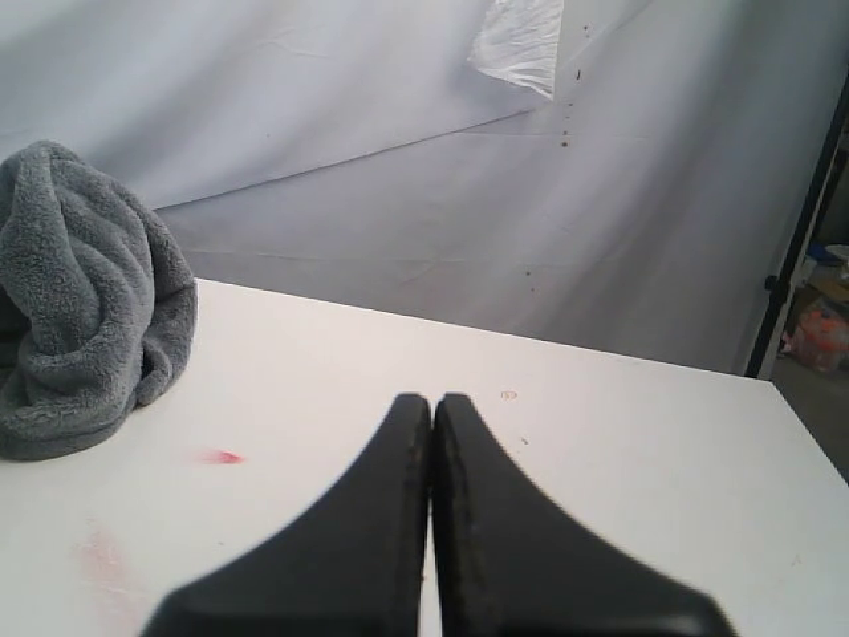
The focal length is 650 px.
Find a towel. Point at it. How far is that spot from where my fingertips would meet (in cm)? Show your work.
Where the fingertips would meet: at (432, 475), depth ~ 12.0 cm
Towel: at (98, 292), depth ~ 44.3 cm
Forward = object depth - fingertip depth = 44.3 - 12.0 = 32.3 cm
Right of the fingertips ~ -22.0 cm
Down from the fingertips ~ -3.3 cm
Distance = sqrt(forward**2 + right**2 + down**2) = sqrt(32.3**2 + (-22.0)**2 + (-3.3)**2) = 39.2 cm
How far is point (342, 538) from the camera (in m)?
0.069
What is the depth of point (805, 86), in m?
1.112
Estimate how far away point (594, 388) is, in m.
0.623
